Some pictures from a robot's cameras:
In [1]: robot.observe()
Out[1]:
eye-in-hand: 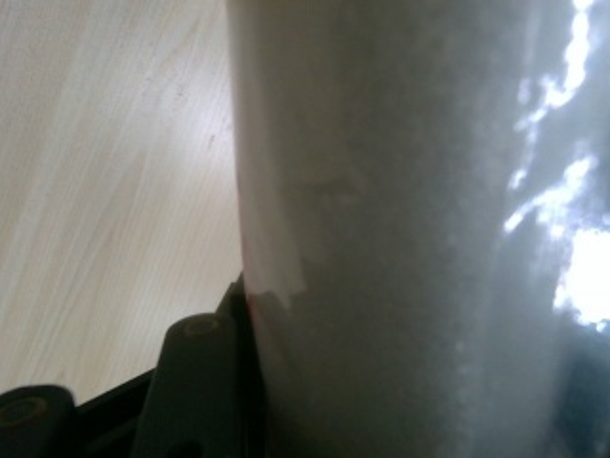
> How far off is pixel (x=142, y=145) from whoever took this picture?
25.7 cm
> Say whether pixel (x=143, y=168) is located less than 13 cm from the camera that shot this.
No
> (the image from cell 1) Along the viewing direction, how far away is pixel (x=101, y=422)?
6.4 cm
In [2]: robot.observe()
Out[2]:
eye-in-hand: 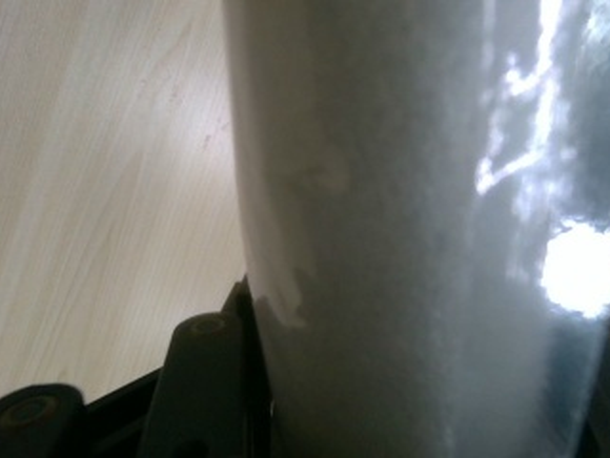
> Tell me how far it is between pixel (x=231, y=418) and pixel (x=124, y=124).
22.7 cm
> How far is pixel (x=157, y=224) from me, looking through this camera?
30.9 cm
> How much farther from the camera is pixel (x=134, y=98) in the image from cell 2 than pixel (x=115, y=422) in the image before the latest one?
18.1 cm
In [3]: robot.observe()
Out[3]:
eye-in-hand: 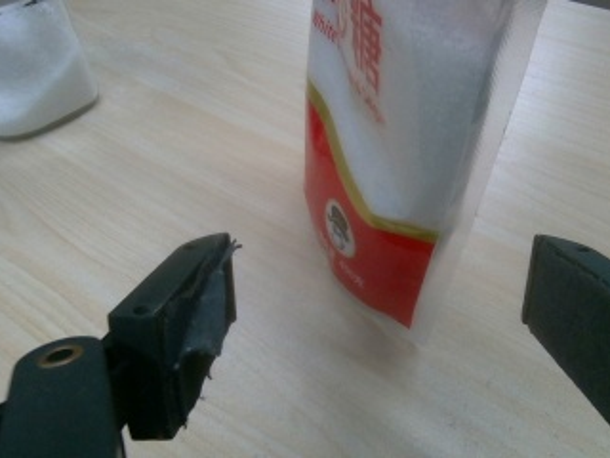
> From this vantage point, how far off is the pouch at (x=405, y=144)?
10.3 cm
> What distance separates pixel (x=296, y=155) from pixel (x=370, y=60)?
14.3 cm
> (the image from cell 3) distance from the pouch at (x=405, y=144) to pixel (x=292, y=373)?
9.8 cm
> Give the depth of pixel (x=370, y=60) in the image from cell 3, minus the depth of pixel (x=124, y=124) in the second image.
-14.2 cm
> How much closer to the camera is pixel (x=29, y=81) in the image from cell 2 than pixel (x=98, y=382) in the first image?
12.6 cm
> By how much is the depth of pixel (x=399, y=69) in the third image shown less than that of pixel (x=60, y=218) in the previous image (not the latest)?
13.3 cm
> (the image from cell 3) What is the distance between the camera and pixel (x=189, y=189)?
22.6 cm
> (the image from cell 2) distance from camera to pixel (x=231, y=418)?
5.6 cm
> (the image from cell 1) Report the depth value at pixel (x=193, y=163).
31.5 cm
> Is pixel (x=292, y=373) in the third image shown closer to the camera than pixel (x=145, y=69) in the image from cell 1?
Yes
